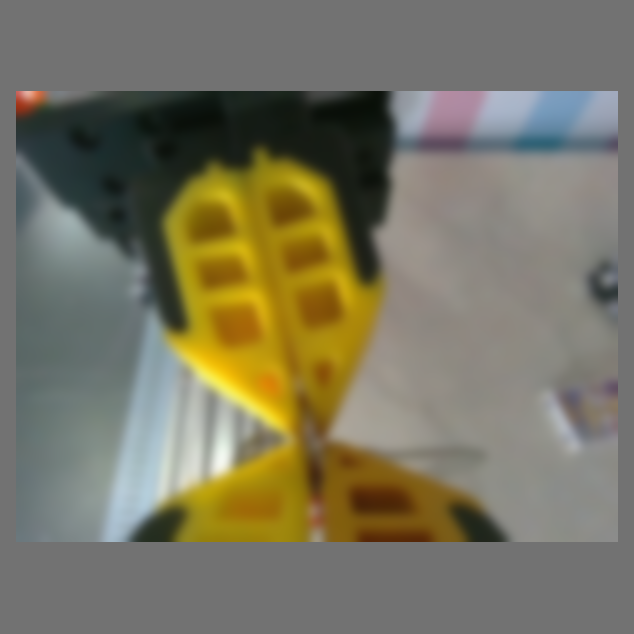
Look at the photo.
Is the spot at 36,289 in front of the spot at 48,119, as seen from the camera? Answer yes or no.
No.
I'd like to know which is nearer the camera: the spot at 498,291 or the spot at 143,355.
spot at 143,355
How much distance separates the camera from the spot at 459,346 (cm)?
45.2
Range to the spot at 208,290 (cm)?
8.5
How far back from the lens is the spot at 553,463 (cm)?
38.7
